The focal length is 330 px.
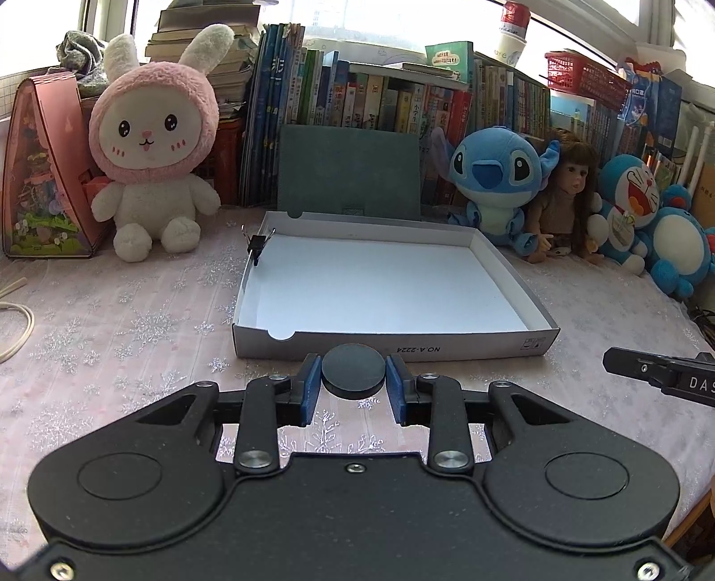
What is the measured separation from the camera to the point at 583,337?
335 millimetres

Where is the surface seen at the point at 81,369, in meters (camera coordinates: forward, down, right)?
(0.200, 0.073, -0.229)

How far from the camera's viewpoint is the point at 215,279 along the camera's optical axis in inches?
13.00

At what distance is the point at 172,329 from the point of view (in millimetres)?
262

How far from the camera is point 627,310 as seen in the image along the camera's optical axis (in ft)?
1.318

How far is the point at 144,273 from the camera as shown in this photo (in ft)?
1.044

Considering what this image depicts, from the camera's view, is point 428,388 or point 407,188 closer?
point 428,388

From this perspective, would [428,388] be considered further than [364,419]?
No

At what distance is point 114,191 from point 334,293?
0.972 feet

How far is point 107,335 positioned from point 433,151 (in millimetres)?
521

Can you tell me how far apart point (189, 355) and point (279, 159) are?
0.998ft

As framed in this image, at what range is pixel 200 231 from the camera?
1.230ft

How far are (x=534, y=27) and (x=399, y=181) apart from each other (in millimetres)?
598

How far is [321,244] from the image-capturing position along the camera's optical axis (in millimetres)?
424

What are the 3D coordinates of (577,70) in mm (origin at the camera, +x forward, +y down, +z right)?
(477, -447, 468)

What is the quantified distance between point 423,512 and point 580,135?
29.24 inches

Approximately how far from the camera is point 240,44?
0.377 m

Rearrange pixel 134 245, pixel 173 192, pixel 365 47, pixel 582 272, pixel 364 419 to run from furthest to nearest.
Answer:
pixel 365 47 → pixel 582 272 → pixel 173 192 → pixel 134 245 → pixel 364 419

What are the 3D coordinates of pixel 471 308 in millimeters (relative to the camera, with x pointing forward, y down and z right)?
(349, 29, 127)

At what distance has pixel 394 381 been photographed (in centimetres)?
12.0

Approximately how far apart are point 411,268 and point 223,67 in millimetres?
371

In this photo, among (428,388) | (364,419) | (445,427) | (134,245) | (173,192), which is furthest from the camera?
(173,192)

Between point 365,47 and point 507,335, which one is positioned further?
point 365,47
